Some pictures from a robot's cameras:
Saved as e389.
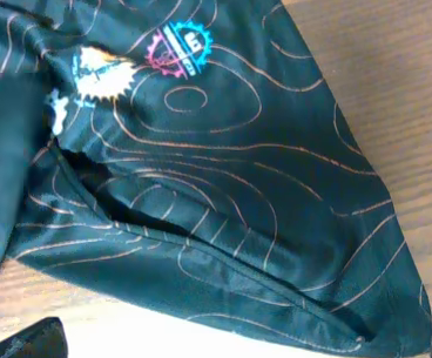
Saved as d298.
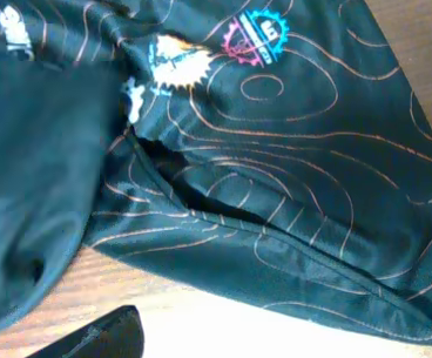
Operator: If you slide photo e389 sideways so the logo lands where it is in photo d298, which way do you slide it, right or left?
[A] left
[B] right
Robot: [B] right
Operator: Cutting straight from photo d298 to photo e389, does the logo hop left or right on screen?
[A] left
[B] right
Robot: [A] left
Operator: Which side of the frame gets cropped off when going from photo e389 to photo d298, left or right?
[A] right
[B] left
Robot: [A] right
